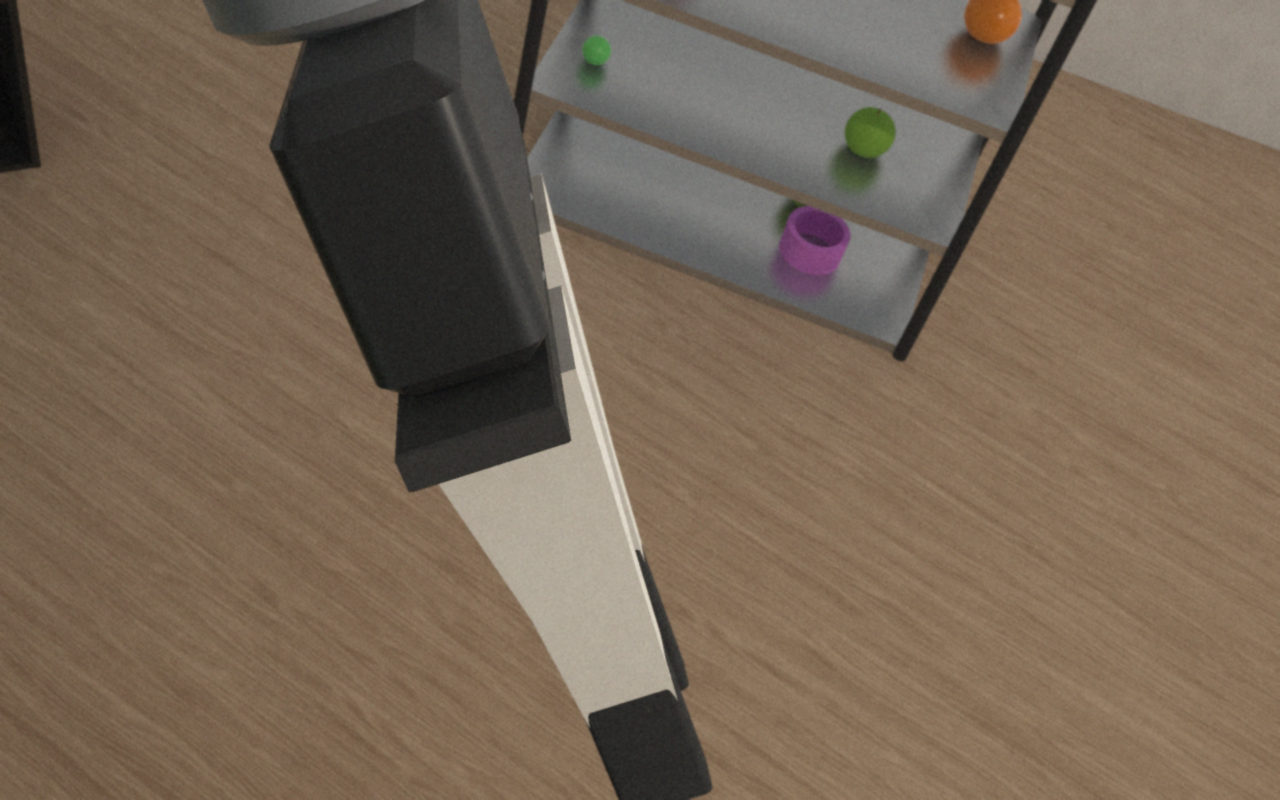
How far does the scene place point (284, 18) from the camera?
0.636ft

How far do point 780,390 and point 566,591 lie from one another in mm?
1750

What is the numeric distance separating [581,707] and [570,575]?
0.111 feet

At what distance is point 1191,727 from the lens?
1764mm

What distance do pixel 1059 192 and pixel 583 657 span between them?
2.29 m

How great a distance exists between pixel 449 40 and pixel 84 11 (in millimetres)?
2212

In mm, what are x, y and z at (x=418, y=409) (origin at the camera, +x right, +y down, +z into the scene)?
(-30, 1, 193)

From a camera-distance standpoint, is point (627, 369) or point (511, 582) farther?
point (627, 369)

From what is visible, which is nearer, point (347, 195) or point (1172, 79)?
point (347, 195)

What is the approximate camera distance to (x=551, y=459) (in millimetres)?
216

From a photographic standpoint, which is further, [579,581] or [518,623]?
[518,623]

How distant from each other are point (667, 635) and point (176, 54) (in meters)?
2.07

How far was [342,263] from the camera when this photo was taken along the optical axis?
0.592 feet

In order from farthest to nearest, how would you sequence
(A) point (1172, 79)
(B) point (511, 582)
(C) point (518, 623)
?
(A) point (1172, 79) > (C) point (518, 623) > (B) point (511, 582)

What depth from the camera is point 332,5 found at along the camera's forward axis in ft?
0.63

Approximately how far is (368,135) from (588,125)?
82.15 inches

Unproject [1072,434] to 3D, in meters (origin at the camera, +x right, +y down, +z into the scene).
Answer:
(0.615, 0.049, 2.040)

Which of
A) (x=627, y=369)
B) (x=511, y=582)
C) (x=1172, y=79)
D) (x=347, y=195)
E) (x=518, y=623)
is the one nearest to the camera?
(x=347, y=195)

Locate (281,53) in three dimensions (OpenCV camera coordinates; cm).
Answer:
(-55.2, -53.3, 220.6)

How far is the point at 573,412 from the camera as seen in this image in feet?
0.69

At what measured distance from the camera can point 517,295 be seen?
7.32 inches

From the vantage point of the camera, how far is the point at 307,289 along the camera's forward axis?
1.92 meters

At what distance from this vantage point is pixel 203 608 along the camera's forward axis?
1591 millimetres
